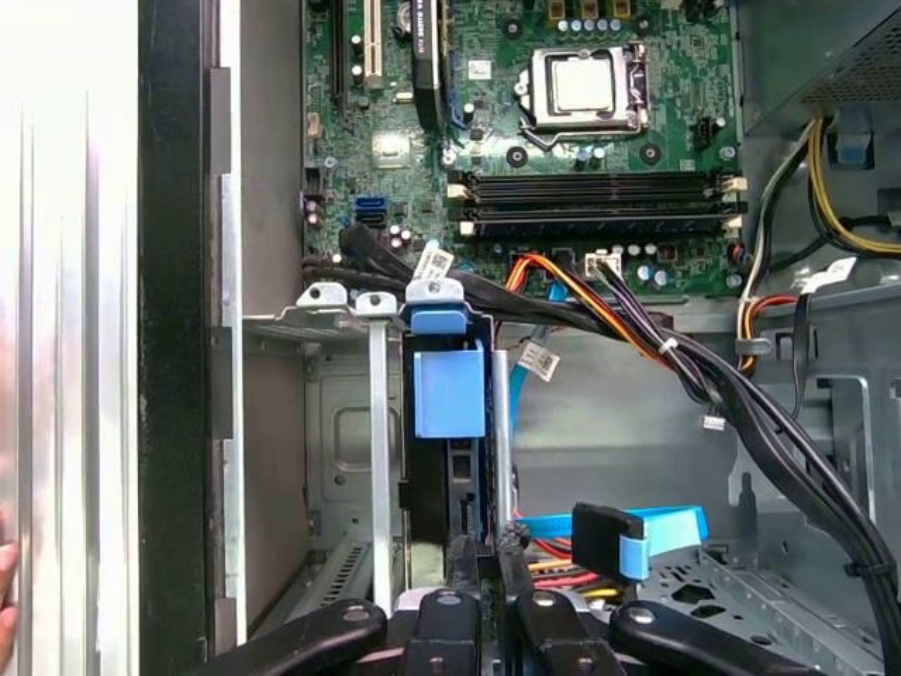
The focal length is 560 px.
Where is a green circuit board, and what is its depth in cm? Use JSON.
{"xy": [363, 148], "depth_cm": 31.2}
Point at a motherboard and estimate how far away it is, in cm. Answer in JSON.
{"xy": [496, 130], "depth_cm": 31.2}
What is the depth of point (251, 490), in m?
0.21
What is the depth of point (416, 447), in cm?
17.1
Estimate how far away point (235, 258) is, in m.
0.16
